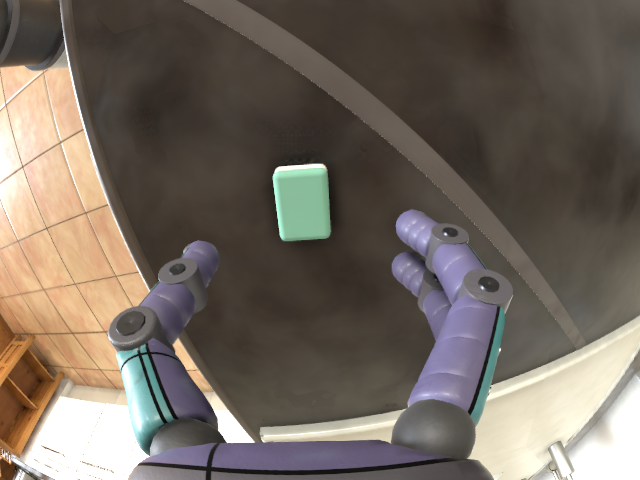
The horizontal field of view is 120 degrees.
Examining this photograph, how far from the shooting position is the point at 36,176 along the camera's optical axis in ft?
3.205

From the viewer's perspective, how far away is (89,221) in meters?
1.098

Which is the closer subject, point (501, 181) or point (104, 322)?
point (501, 181)

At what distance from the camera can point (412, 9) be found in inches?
4.15

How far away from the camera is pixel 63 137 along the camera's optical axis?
915 mm

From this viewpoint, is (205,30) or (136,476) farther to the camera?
(205,30)

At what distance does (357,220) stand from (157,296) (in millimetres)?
107

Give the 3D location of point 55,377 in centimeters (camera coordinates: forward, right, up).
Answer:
(170.3, -224.9, -116.9)

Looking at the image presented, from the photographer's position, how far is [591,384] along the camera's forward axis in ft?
0.842

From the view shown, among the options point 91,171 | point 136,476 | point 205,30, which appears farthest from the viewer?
point 91,171

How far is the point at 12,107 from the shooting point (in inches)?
31.74

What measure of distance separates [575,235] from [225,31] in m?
0.245

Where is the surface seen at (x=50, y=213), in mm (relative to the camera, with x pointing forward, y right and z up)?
(1067, -1310, 129)

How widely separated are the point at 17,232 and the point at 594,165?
6.904ft

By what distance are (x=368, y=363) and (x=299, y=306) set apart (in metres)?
0.073

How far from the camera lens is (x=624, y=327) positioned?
216 mm

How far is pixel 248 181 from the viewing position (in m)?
0.142

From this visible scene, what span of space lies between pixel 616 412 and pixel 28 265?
2.473 m

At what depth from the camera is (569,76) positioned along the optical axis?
0.373ft

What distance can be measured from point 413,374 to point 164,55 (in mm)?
261

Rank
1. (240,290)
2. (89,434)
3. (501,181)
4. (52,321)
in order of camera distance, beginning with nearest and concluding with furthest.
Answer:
(501,181) < (240,290) < (89,434) < (52,321)

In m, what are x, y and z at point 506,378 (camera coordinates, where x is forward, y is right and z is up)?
(0.230, 0.177, -0.131)

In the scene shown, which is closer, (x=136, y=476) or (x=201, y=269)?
(x=136, y=476)
